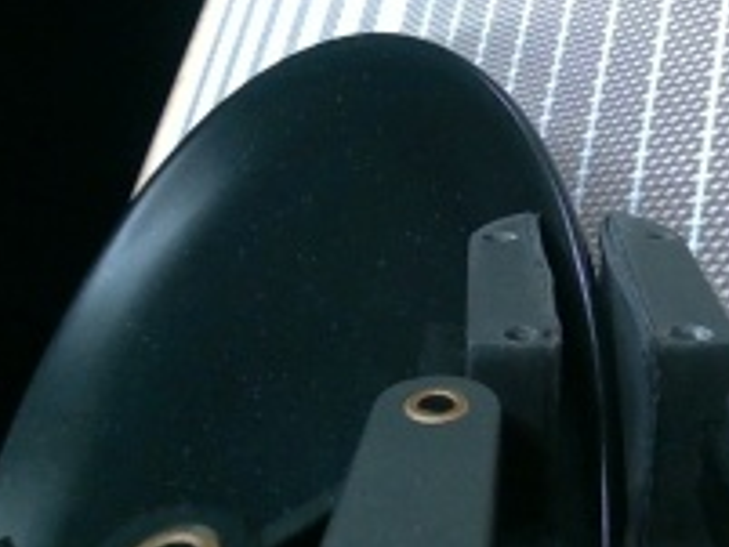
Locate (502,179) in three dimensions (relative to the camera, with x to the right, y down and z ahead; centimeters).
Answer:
(2.3, -1.5, 12.6)

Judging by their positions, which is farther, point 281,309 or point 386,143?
point 281,309

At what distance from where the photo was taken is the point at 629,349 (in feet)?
0.262

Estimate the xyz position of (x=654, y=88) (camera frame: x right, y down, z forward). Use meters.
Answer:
(0.051, -0.033, 0.133)

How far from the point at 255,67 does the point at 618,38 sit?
164mm

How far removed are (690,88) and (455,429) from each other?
0.291ft

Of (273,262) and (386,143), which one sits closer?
(386,143)

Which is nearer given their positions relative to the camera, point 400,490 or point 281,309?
point 400,490

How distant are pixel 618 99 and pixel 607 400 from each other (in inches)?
2.94

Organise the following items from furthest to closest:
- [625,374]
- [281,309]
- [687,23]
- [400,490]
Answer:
[281,309]
[687,23]
[625,374]
[400,490]

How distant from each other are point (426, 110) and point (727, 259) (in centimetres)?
6.8

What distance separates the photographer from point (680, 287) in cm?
8.1

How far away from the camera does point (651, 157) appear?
12.8 cm

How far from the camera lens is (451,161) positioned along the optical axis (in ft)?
0.478

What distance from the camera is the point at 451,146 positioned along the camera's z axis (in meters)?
0.145

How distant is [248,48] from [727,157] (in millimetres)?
214

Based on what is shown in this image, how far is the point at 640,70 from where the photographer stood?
0.137m

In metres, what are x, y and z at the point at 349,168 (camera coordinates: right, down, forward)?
(-0.003, -0.024, 0.179)

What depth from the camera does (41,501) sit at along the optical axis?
0.762ft

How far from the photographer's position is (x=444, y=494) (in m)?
0.059

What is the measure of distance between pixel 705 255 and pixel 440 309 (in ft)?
0.158

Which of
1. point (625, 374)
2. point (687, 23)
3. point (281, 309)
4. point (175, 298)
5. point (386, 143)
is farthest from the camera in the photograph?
point (175, 298)

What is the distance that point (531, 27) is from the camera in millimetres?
166
